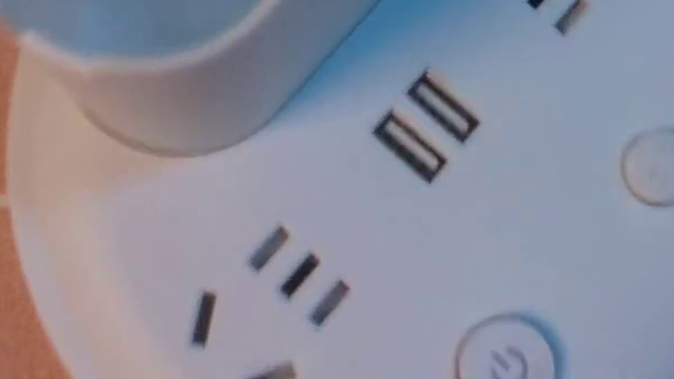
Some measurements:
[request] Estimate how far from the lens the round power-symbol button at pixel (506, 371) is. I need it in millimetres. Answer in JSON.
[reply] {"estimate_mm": 153}
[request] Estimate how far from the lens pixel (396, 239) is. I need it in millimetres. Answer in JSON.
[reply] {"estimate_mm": 156}
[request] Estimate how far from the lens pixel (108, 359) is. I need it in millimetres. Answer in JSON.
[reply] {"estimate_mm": 155}
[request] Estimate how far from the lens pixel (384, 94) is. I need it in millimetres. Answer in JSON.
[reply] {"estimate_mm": 159}
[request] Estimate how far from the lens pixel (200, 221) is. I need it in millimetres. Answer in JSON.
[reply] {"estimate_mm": 156}
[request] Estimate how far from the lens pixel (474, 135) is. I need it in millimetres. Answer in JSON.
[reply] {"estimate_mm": 159}
